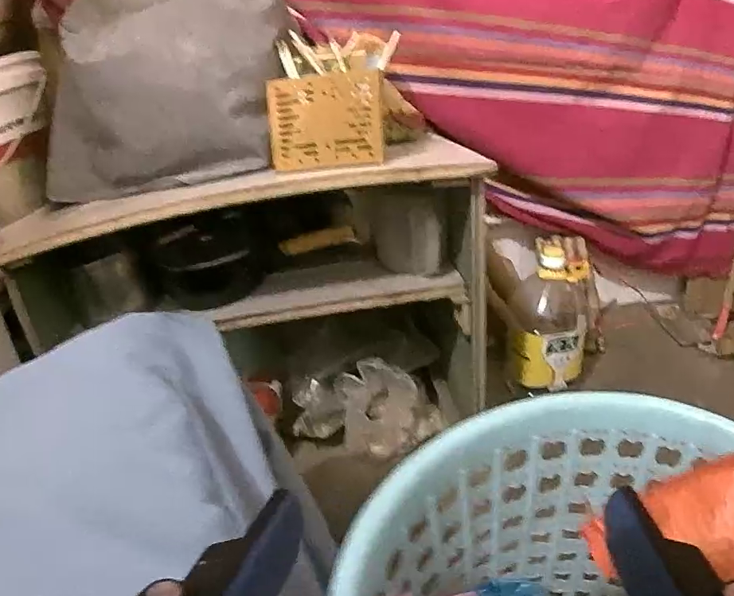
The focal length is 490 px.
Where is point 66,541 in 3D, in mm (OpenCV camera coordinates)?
(-170, 120, 206)

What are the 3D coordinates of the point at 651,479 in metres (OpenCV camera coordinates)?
(0.163, 0.103, 0.236)

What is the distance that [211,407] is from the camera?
339 millimetres

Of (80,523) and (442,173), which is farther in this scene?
(442,173)

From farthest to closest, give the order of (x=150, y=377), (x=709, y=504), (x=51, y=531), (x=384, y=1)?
(x=384, y=1), (x=150, y=377), (x=51, y=531), (x=709, y=504)

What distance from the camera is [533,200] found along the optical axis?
1.084m

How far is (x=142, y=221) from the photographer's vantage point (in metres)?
0.613

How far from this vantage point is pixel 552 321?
94.5 cm

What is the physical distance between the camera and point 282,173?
662mm

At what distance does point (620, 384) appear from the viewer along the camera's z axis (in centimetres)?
103.3

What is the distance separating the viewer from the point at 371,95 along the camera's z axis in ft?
2.003

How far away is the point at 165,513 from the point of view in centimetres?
22.0

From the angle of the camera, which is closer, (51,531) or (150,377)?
(51,531)

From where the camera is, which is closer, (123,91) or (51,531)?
(51,531)

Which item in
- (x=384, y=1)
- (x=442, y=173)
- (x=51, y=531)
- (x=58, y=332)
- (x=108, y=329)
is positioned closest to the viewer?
(x=51, y=531)

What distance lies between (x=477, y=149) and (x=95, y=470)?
925mm

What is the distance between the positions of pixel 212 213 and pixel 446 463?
2.263ft

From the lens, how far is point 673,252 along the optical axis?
1.165m

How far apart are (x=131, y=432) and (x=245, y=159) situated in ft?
1.641

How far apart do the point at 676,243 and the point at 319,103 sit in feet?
3.445

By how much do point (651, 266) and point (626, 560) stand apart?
4.384 ft

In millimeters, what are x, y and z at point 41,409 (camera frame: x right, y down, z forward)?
(-262, 74, 320)

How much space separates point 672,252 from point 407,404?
2.866ft
